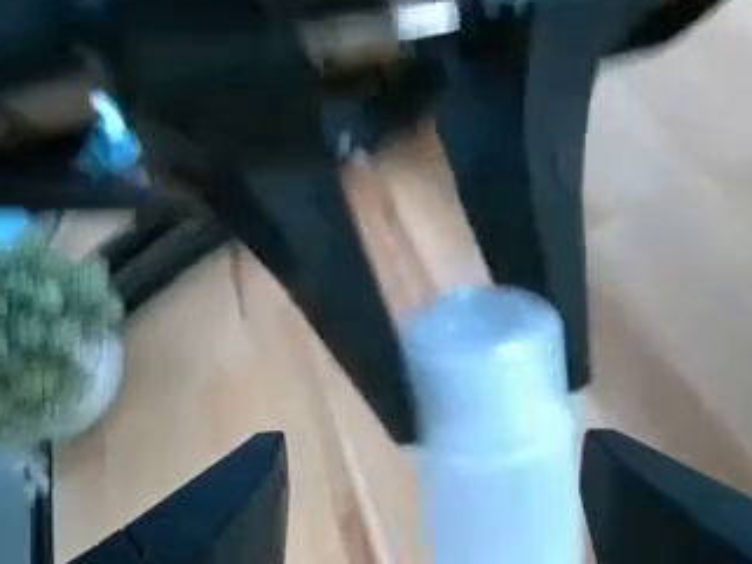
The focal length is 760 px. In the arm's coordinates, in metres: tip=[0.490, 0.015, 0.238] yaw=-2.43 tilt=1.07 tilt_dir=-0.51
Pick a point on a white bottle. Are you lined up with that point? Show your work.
White bottle: pixel (514, 377)
Where the gripper would land if it went straight down: (567, 553)
Error right in the image ≈ 0.005 m, ignoring height (the point only appears left of the landing spot because of the viewpoint)
Error up in the image ≈ 0.021 m
Image right, in the arm's axes = (cos(yaw), sin(yaw)) = (cos(-2.43), sin(-2.43)) = (-0.757, -0.653)
Image up, in the arm's axes = (-sin(yaw), cos(yaw)) = (0.653, -0.757)
Move = error right × image right + error up × image up = 0.005 × (-0.757, -0.653) + 0.021 × (0.653, -0.757) = (0.010, -0.019) m
Goal = tip + move = (0.490, 0.015) + (0.010, -0.019) = (0.500, -0.004) m
Length of the move = √(0.010² + (-0.019)²) = 0.021 m
Lined up (within 0.02 m)? 0.021 ≥ 0.02, so no
